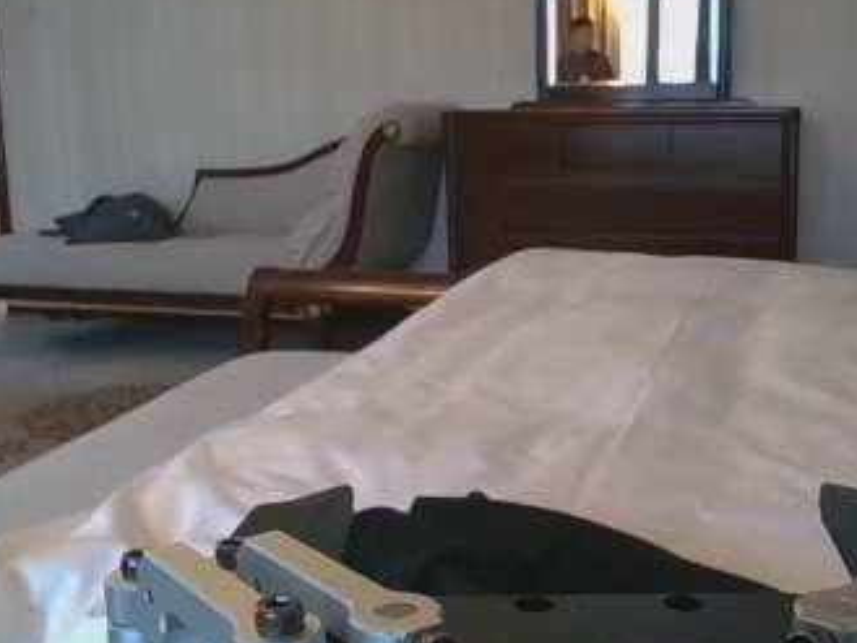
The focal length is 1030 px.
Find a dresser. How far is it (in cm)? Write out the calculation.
Pixel: (652, 178)
Edge pixels: (449, 190), (796, 176)
Apparent size = sqrt((796 - 449)^2 + (190 - 176)^2) = 347 px
Physical size: about 108.4 cm
Distance = focal length * physical size / apparent size = 1030 * 108.4 / 347 = 321.8 cm
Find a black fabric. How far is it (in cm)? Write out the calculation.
Pixel: (115, 219)
Edge pixels: (55, 221), (170, 216)
Apparent size = sqrt((170 - 55)^2 + (221 - 216)^2) = 115 px
Physical size: about 43.0 cm
Distance = focal length * physical size / apparent size = 1030 * 43.0 / 115 = 385.1 cm
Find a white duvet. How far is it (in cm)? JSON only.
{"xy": [675, 402], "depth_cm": 96.9}
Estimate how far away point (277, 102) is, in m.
3.844
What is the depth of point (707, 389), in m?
1.012
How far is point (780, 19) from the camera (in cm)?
341.3
